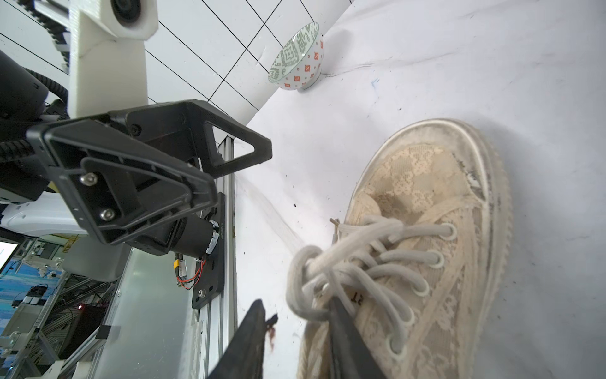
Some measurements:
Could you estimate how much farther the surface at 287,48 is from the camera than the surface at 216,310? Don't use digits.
One hundred sixteen millimetres.

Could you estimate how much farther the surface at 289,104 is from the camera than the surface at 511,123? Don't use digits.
Two hundred seventy millimetres.

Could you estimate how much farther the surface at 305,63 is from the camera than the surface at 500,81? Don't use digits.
One hundred sixty-eight millimetres.

